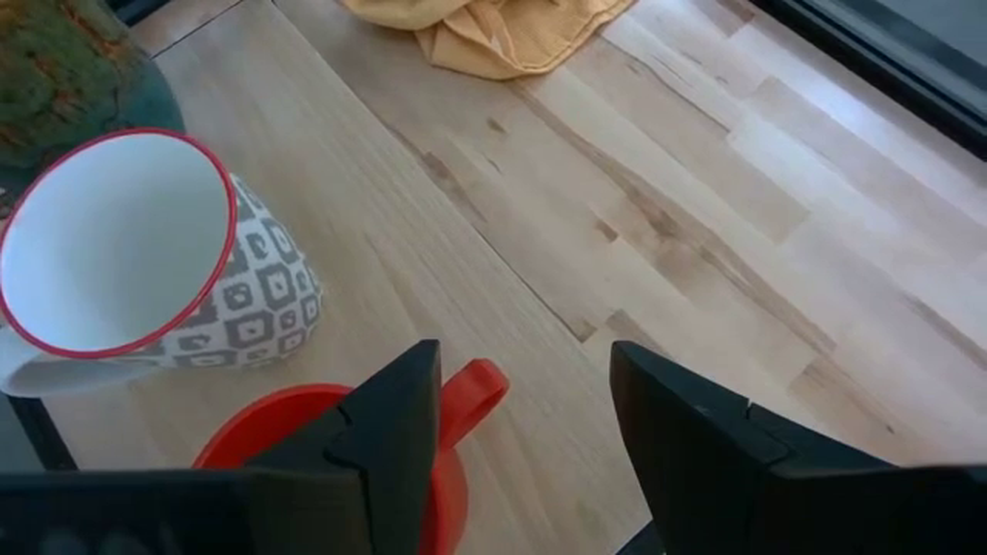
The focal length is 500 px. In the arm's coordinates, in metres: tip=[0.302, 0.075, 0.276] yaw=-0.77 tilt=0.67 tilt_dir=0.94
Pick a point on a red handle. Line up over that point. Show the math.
Red handle: pixel (469, 384)
Spot straight below the gripper: (546, 402)
Offset right in the picture ≈ -0.026 m
Offset up in the picture ≈ 0.001 m
Picture right, in the arm's axes = (cos(yaw), sin(yaw)) = (cos(-0.77), sin(-0.77)) = (0.718, -0.696)
Picture up, in the arm's axes = (-sin(yaw), cos(yaw)) = (0.696, 0.718)
Move = offset right * picture right + offset up * picture up = -0.026 * (0.718, -0.696) + 0.001 * (0.696, 0.718) = (-0.018, 0.019) m
Goal = tip + move = (0.302, 0.075) + (-0.018, 0.019) = (0.284, 0.094) m
Distance to move = sqrt((-0.018)^2 + 0.019^2) = 0.026 m
Already lined up (within 0.02 m)? 0.026 >= 0.02, so no
